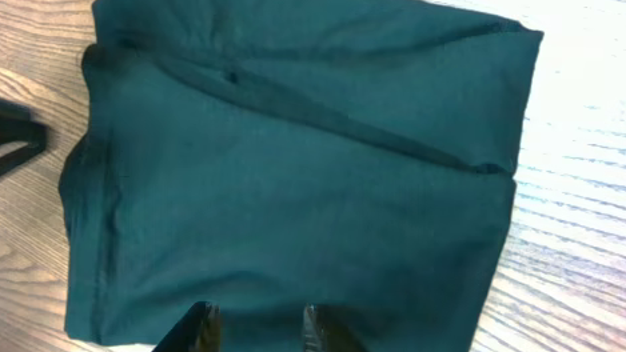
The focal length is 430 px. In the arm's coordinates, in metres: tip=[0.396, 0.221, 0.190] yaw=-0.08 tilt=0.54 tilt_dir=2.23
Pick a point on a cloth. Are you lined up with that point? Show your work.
Cloth: pixel (294, 156)
Where the gripper would land: (373, 212)
Error right in the image ≈ -0.054 m
Error up in the image ≈ 0.035 m
Image right, in the arm's axes = (cos(yaw), sin(yaw)) = (cos(-0.08), sin(-0.08)) = (0.997, -0.080)
Image up, in the arm's axes = (-sin(yaw), cos(yaw)) = (0.080, 0.997)
Move = error right × image right + error up × image up = -0.054 × (0.997, -0.080) + 0.035 × (0.080, 0.997) = (-0.051, 0.039) m
New position = tip + move = (0.396, 0.221) + (-0.051, 0.039) = (0.345, 0.260) m
Length of the move = √((-0.051)² + 0.039²) = 0.064 m
Lined up (within 0.02 m)? 0.064 ≥ 0.02, so no
